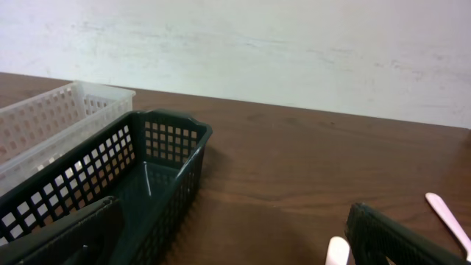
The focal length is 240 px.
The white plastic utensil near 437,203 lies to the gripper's right.
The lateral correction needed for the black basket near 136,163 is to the left.
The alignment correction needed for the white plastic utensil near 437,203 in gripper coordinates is 30.3cm right and 17.3cm down.
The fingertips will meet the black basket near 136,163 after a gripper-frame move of 14.9cm left, 12.4cm down and 23.7cm forward.
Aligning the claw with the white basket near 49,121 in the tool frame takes 28.5cm left and 6.7cm down.
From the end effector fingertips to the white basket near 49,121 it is 39.5cm.
